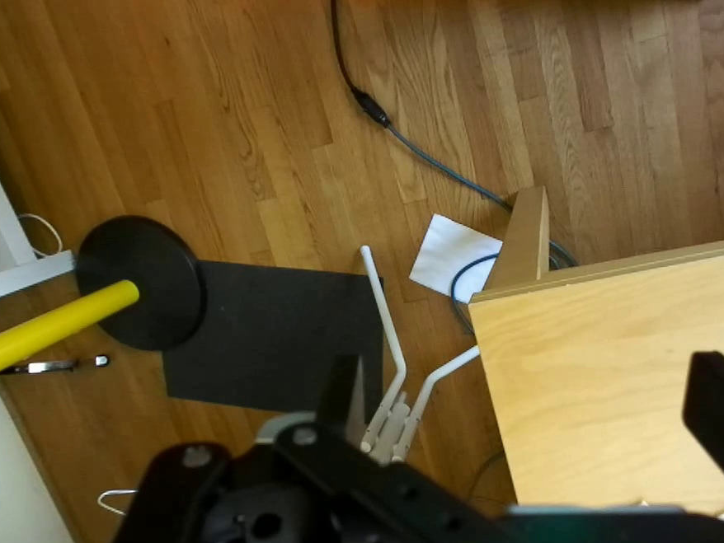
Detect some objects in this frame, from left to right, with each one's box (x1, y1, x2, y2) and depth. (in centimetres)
black round base: [74, 216, 205, 350]; 158.5 cm
black mat: [162, 261, 383, 411]; 158.3 cm
black power cable: [331, 0, 577, 333]; 131.0 cm
white metal stand: [360, 246, 479, 464]; 96.9 cm
white paper sheet: [410, 214, 502, 303]; 137.0 cm

